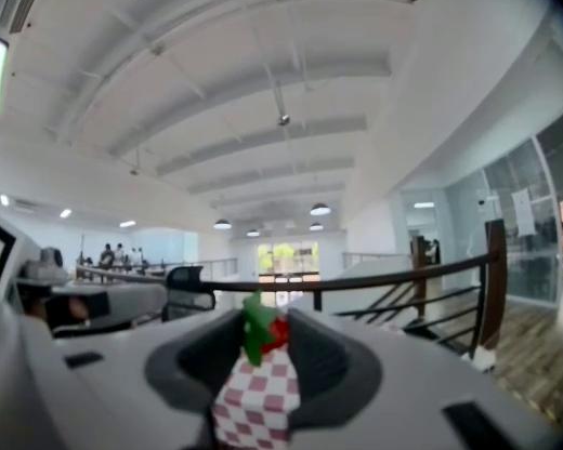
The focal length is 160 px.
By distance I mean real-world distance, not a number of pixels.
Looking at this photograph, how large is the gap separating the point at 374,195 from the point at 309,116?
222.2cm

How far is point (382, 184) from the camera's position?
3.020 m

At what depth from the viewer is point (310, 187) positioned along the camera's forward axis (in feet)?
19.707

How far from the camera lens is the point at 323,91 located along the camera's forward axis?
7.808ft

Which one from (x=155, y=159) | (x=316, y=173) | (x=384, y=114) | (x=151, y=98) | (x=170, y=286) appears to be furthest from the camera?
(x=316, y=173)

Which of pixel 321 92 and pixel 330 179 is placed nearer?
pixel 321 92

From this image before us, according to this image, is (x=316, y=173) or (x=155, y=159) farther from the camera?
(x=316, y=173)

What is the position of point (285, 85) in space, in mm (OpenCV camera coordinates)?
(104, -2024, 1987)

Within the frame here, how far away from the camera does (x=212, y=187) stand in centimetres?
533.4

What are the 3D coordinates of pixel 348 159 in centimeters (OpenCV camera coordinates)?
(200.1, -194.4, 460.1)

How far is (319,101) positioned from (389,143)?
1.435 m

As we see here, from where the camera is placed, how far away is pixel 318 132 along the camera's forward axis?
3328 mm

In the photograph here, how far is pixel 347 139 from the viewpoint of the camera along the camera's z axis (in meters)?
3.665

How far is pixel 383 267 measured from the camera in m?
2.343

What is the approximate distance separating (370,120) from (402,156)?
1345 millimetres

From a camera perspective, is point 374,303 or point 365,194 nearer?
point 374,303

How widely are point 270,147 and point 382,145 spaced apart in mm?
2521

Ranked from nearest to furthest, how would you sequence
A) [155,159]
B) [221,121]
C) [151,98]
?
[151,98] < [221,121] < [155,159]

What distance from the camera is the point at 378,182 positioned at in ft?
10.572

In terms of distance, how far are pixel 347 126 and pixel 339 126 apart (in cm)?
16.7

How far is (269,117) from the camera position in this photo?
295.2cm

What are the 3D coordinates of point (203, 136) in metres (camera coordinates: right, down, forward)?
(-1.720, -2.020, 3.178)

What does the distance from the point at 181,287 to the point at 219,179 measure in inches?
193.02
